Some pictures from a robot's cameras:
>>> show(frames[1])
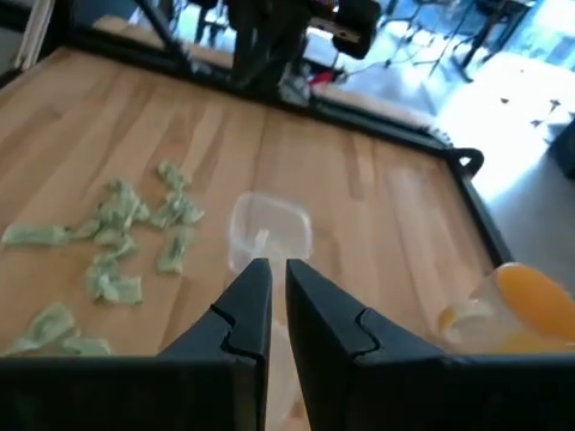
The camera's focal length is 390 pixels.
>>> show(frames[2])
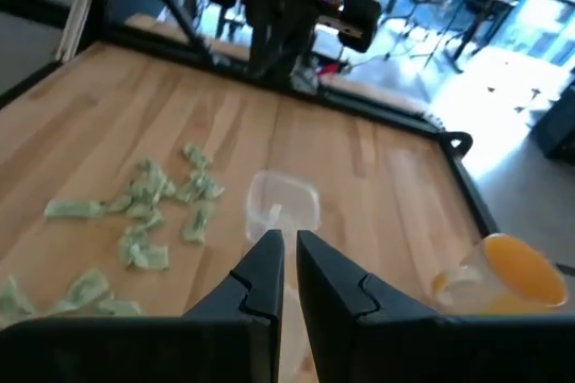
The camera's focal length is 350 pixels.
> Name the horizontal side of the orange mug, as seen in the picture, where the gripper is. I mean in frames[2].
left
